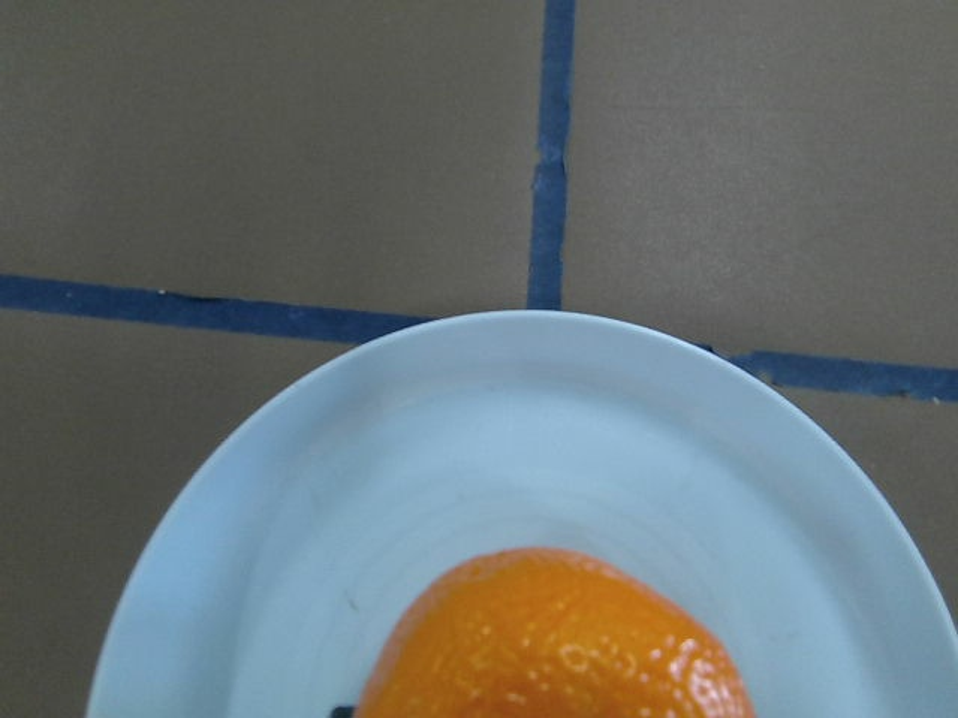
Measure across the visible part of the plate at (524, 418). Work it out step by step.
Real span ≈ 18.0 cm
Edges: (166, 514), (894, 514)
Span in the image = 894 − 166 = 728 px
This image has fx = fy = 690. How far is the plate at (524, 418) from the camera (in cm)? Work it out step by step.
Distance = focal length × real span ÷ span in the image = 690 × 18.0 ÷ 728 = 17.1 cm
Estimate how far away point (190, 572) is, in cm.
17.1
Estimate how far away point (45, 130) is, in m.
0.212
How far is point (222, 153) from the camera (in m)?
0.211
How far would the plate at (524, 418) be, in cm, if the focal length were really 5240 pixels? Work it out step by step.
Distance = focal length × real span ÷ span in the image = 5240 × 18.0 ÷ 728 = 129.6 cm
